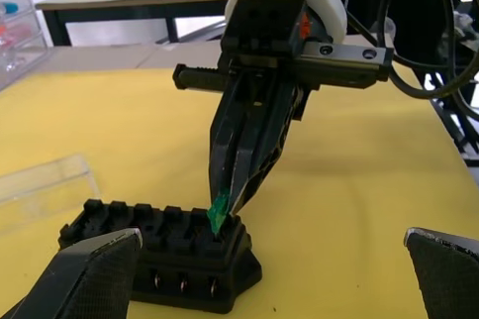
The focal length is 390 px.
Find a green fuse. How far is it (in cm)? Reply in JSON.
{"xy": [218, 214], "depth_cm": 18.0}
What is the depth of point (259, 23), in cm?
19.1
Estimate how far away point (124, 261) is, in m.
0.09
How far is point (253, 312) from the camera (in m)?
0.17
